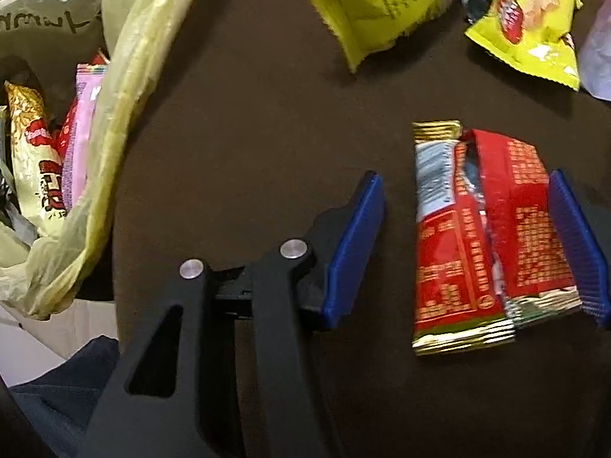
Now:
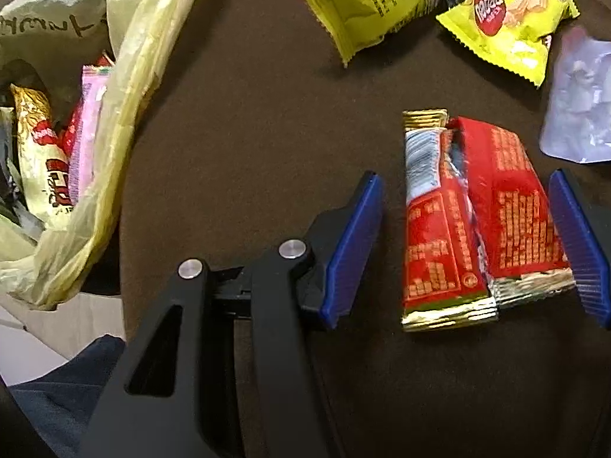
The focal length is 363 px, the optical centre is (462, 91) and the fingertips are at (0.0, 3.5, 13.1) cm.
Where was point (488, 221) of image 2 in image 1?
[505, 238]
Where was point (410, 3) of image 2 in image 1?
[422, 5]
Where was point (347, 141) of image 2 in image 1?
[356, 149]
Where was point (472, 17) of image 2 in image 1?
[499, 27]
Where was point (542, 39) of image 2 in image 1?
[563, 39]
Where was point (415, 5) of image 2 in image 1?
[427, 8]
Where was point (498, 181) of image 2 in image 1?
[516, 196]
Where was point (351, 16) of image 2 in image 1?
[360, 19]
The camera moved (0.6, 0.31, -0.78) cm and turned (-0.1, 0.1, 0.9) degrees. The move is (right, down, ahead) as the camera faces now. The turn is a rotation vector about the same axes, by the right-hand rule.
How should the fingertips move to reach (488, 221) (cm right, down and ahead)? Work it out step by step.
Match in image 1: (505, 238)
Lens distortion: too large to triangulate
Depth ≈ 12.1 cm
Right of the camera ≈ 0.9 cm
Down from the camera ≈ 4.6 cm
From the fingertips = (right, down, depth) − fingertips = (0.9, 4.6, 12.1) − (0.0, 3.5, 13.1) = (0.9, 1.1, -1.0) cm
Between the fingers? yes
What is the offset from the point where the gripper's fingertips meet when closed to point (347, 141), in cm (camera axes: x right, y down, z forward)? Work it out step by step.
Match in image 1: (356, 149)
Lens distortion: small
Without the rotation = (356, 149) rotated by (0.1, -0.1, -0.9) degrees = (356, 150)
Shift in x = 356 − 347 = 9 px, too small to triangulate
Depth ≈ 14.4 cm
Right of the camera ≈ -4.8 cm
Down from the camera ≈ 2.1 cm
From the fingertips = (right, down, depth) − fingertips = (-4.8, 2.1, 14.4) − (0.0, 3.5, 13.1) = (-4.8, -1.4, 1.3) cm
Between the fingers? no
